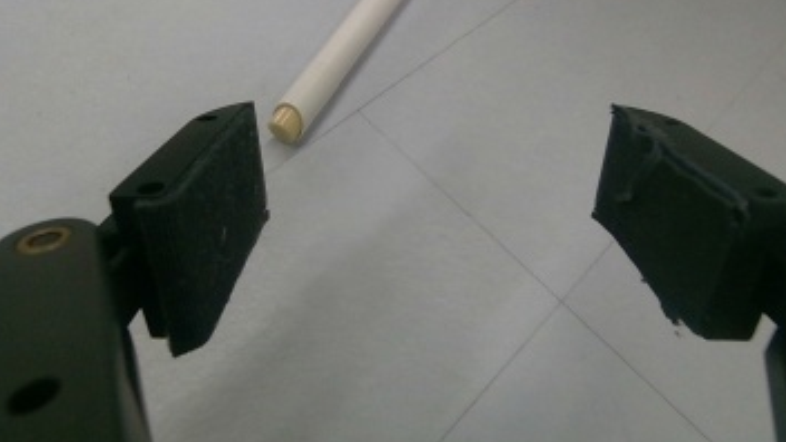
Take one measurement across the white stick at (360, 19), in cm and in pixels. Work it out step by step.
Physical span ≈ 1.3 cm
Edges: (350, 11), (379, 33)
Span in the image = √((379 − 350)² + (33 − 11)²) = 36 px
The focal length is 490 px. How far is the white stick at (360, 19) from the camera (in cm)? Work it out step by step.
Depth = focal length × physical span ÷ span in the image = 490 × 1.3 ÷ 36 = 17.7 cm
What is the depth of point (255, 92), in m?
0.17
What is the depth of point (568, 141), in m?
0.17
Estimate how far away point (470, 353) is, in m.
0.14
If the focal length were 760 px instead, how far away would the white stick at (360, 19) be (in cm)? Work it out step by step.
Depth = focal length × physical span ÷ span in the image = 760 × 1.3 ÷ 36 = 27.4 cm
